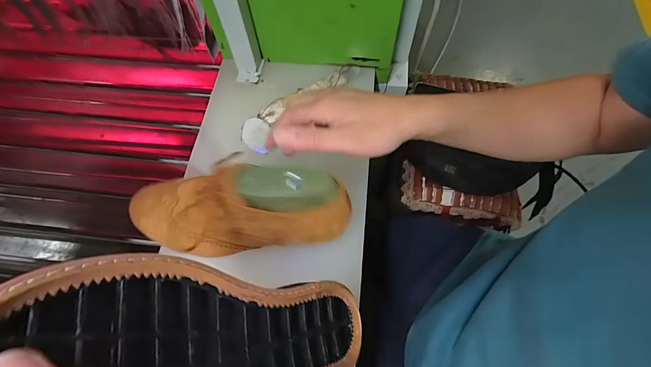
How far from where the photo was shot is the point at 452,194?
2.179 ft

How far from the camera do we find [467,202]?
2.177ft

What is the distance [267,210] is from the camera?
1.086 feet

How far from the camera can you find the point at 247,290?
0.757 ft

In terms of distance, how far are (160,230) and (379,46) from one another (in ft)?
1.217

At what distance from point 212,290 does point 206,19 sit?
402 millimetres

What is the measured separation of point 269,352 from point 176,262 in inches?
3.58

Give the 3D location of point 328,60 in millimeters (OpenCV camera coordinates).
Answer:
(4, -185, 510)

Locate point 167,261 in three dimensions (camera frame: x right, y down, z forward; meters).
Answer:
(-0.093, 0.046, 0.199)

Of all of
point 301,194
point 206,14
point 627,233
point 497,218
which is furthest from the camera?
point 497,218

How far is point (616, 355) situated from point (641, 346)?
1.7cm

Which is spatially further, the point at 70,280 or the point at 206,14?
the point at 206,14

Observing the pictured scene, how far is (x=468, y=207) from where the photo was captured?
66.4cm

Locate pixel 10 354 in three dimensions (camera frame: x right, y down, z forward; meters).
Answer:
(-0.129, 0.070, 0.139)

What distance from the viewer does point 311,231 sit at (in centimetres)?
34.6

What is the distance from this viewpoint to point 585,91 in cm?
36.2

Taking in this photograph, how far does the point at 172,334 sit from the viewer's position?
0.639 ft

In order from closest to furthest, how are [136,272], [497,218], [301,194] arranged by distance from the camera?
[136,272], [301,194], [497,218]

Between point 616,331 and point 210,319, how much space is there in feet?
0.836

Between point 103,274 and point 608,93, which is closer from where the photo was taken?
point 103,274

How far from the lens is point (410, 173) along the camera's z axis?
0.696 meters

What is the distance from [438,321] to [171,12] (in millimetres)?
540

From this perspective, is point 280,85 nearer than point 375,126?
No
